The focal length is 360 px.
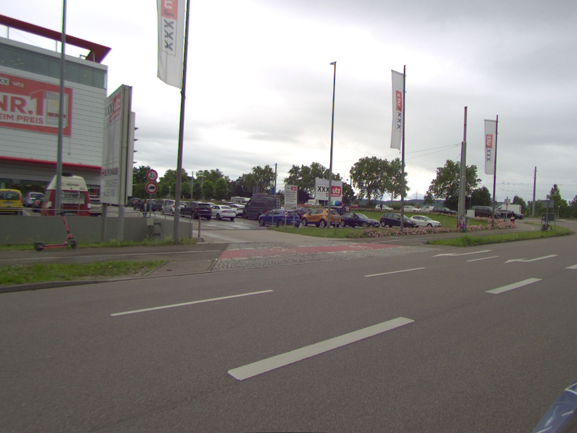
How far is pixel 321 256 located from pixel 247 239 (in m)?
5.25

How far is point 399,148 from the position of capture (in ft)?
79.2

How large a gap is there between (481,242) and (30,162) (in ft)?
202

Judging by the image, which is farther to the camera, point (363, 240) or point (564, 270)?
point (363, 240)

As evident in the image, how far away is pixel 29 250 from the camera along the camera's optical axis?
427 inches

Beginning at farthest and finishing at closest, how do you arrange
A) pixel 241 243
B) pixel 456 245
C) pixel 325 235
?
pixel 325 235 → pixel 456 245 → pixel 241 243

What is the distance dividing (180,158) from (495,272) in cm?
1140

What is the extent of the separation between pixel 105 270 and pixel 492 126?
36.5 meters

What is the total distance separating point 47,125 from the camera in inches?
2366

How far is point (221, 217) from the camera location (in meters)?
35.4

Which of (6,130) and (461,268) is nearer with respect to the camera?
(461,268)

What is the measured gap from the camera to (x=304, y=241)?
696 inches

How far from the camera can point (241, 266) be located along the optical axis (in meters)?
10.3

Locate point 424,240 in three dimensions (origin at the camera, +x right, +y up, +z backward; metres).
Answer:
(7.66, -1.31, -20.16)

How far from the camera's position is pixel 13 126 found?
5731cm

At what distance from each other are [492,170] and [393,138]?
1646 cm

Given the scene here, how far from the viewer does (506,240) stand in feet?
73.6

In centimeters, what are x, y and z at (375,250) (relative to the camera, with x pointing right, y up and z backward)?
(382, -145, -1575)

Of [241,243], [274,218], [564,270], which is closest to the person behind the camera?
[564,270]

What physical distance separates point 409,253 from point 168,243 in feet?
32.8

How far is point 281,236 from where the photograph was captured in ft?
65.0

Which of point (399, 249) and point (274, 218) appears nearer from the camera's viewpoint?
point (399, 249)

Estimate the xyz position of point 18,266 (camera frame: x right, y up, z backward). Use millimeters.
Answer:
(-5897, -1046, -7834)
